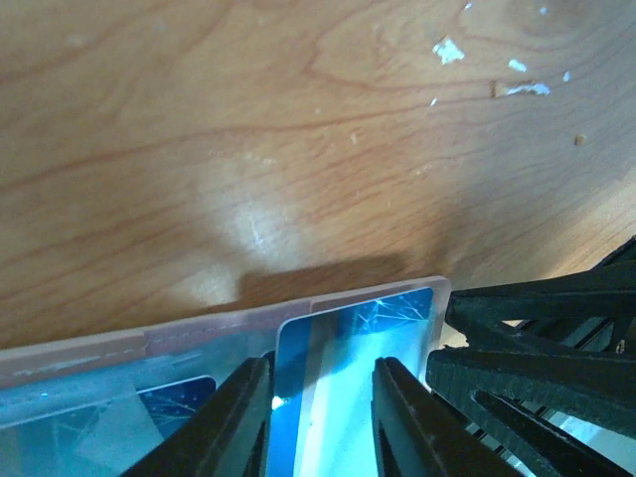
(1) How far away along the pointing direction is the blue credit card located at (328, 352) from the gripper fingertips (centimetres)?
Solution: 1.1 centimetres
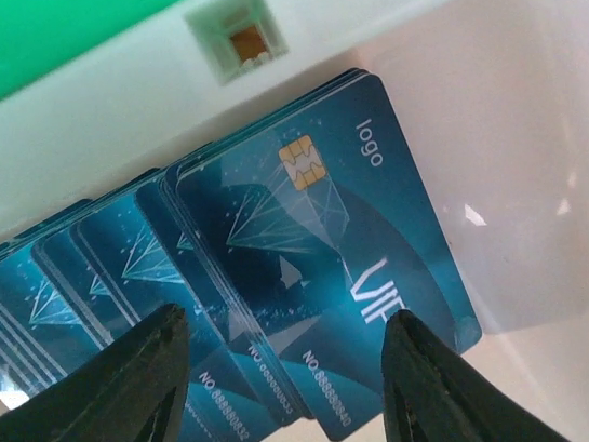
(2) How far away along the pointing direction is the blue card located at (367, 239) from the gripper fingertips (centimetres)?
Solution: 1.4 centimetres
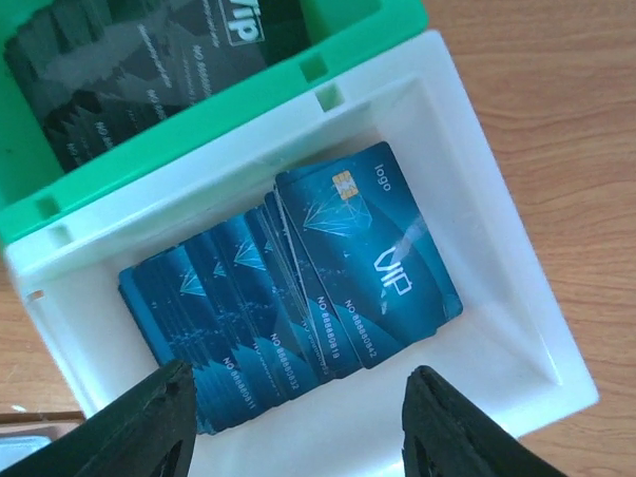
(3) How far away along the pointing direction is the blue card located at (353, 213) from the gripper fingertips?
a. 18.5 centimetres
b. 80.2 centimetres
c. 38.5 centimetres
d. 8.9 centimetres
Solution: d
